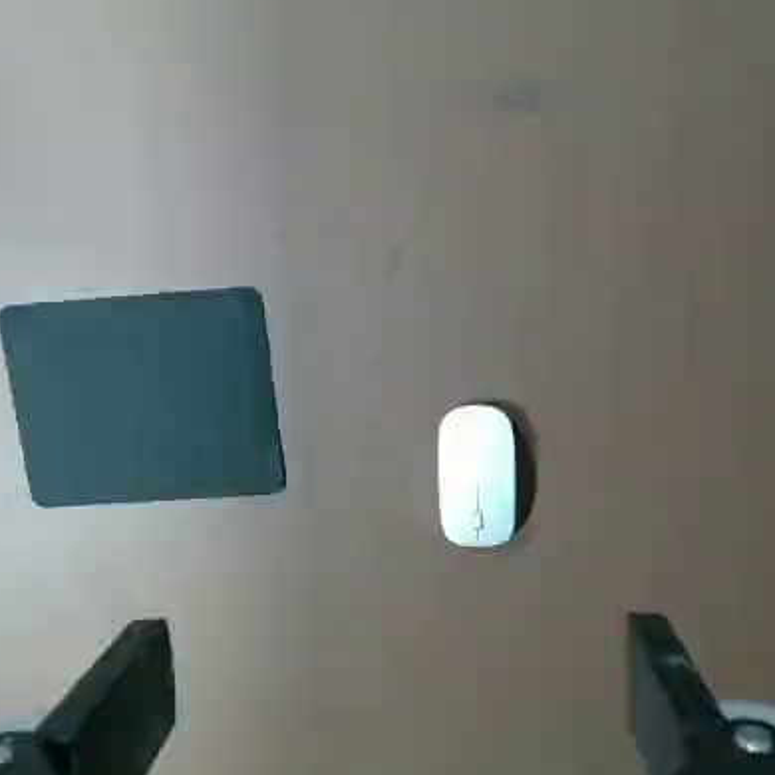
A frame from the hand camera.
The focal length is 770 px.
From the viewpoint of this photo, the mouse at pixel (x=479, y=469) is 579 mm away.
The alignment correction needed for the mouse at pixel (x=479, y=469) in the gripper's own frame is 31 mm right and 82 mm down.
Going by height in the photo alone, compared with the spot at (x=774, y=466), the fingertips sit lower.
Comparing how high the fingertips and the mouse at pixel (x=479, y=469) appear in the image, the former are lower.
